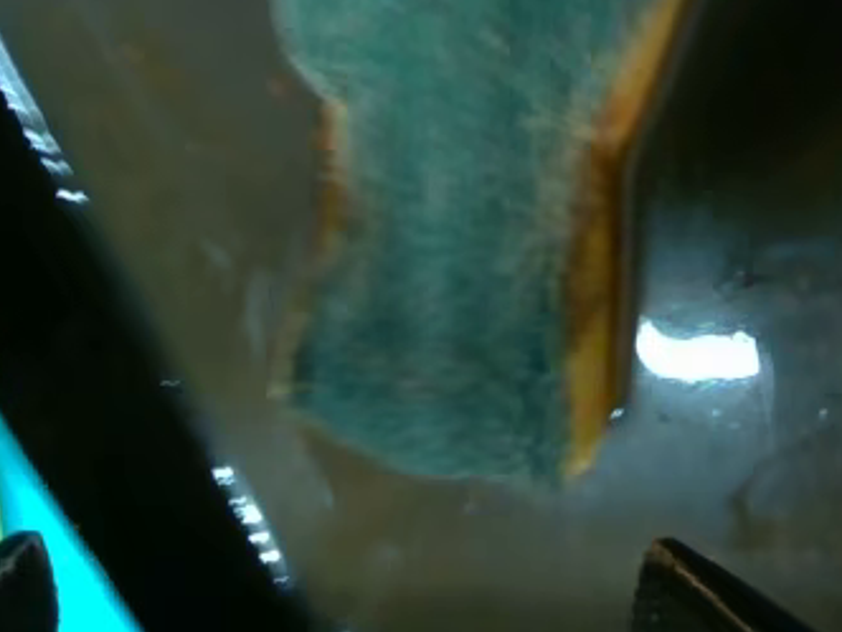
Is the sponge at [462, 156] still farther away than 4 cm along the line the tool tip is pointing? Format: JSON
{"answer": false}
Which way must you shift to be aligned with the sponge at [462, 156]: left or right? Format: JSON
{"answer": "right"}
